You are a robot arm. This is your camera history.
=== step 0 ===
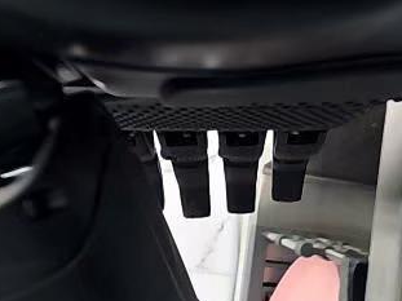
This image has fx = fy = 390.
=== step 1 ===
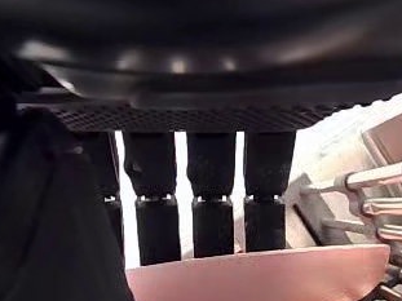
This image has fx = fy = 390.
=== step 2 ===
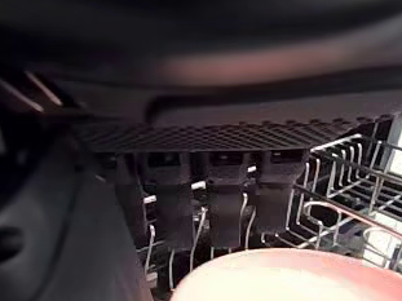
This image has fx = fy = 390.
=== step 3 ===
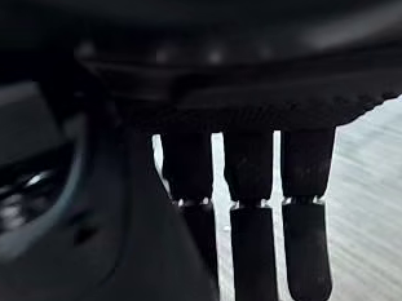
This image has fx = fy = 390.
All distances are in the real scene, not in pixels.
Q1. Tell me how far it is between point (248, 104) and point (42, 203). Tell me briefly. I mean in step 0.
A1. Close to 36 millimeters.

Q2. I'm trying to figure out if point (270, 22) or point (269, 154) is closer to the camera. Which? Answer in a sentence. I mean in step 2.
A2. That would be point (270, 22).

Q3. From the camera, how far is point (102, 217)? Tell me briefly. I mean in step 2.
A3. Roughly 64 millimeters.

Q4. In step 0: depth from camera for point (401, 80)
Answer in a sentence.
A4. That's 62 millimeters.

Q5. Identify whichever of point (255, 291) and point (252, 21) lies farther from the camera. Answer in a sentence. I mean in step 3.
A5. My answer is point (255, 291).

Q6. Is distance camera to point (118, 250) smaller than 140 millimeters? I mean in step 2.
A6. Yes.

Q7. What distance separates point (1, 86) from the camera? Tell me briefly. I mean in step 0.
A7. Close to 54 millimeters.

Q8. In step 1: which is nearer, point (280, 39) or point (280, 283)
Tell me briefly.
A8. Should be point (280, 39).

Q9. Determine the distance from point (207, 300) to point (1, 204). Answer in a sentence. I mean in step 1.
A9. I'd say 72 millimeters.

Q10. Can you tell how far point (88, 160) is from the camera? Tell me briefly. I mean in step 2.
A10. 63 millimeters, roughly.

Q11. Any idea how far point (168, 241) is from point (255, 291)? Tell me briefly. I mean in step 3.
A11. Best guess: 74 millimeters.

